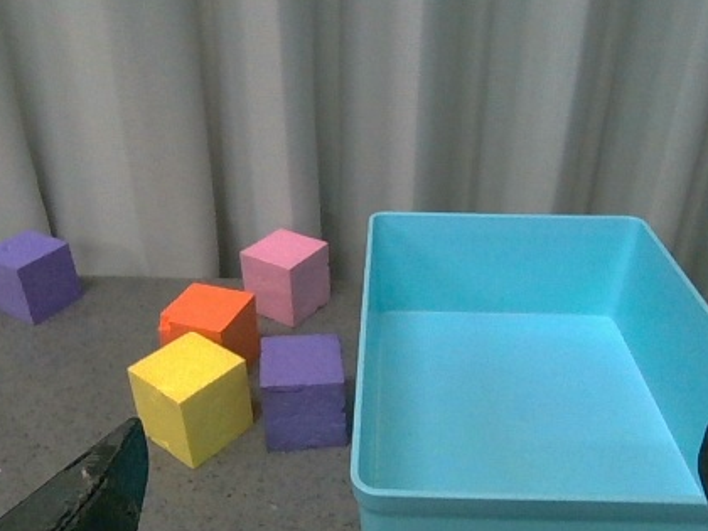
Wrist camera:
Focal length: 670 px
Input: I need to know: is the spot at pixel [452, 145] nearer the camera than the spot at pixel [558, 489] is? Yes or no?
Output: No.
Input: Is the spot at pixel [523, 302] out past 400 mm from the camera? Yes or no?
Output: Yes.
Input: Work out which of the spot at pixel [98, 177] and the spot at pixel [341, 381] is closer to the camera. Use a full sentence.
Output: Of the spot at pixel [98, 177] and the spot at pixel [341, 381], the lower depth value goes to the spot at pixel [341, 381].
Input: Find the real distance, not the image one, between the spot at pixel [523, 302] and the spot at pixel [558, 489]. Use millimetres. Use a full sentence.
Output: distance from the spot at pixel [523, 302] to the spot at pixel [558, 489] is roughly 222 mm
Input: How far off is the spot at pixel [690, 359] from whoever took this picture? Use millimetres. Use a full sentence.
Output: Relative to the camera, the spot at pixel [690, 359] sits at a depth of 472 mm.
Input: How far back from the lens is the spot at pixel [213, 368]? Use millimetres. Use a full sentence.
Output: The camera's distance to the spot at pixel [213, 368] comes out to 467 mm.
